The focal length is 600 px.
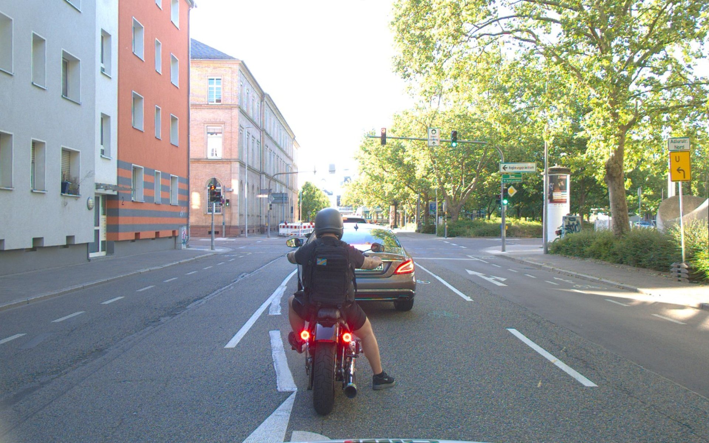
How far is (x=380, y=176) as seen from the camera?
7656 centimetres

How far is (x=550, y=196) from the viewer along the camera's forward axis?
32.3 meters

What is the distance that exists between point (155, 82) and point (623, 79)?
18.7 m

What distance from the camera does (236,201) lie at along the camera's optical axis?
4808 cm

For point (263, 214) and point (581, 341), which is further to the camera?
point (263, 214)

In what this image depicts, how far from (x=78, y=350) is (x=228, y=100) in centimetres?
4292

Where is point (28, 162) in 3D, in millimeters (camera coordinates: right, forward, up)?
(-8662, 15546, 1373)

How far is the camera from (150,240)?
84.7ft

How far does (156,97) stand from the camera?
25964 millimetres

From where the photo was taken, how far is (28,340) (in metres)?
7.85

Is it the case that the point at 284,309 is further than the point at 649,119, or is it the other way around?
the point at 649,119

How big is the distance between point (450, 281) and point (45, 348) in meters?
9.85

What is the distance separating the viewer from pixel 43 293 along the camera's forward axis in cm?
1244

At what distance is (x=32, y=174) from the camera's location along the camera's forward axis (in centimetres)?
1600

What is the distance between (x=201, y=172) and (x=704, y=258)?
39843 mm

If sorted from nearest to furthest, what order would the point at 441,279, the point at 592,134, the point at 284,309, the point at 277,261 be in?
the point at 284,309 → the point at 441,279 → the point at 592,134 → the point at 277,261

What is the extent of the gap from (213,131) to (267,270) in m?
32.3

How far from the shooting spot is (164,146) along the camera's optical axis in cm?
2701

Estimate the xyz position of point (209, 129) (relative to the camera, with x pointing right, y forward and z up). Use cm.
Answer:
(-1217, 4825, 684)

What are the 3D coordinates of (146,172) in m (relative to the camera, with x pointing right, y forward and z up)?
(-8.86, 24.74, 1.80)

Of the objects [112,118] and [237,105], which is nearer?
[112,118]

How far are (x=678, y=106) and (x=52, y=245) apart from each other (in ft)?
67.5

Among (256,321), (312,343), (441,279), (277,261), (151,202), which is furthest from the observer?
(151,202)
